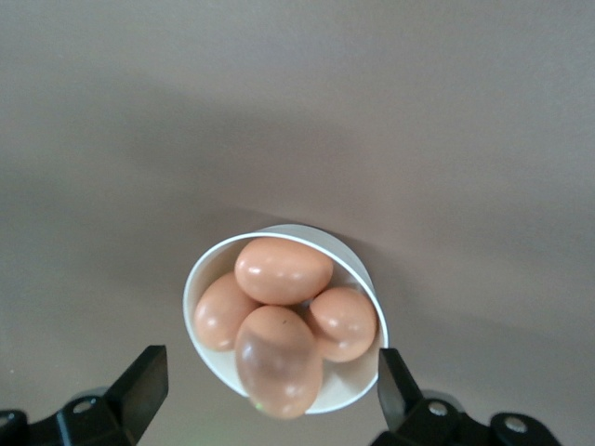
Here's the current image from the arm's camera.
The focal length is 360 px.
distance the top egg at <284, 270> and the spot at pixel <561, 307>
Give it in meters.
roughly 0.154 meters

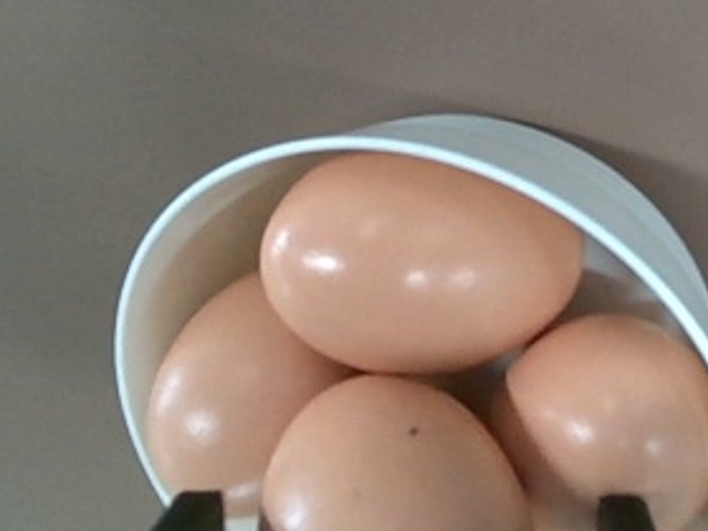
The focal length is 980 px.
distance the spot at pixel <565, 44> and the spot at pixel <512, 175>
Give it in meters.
roughly 0.043 meters

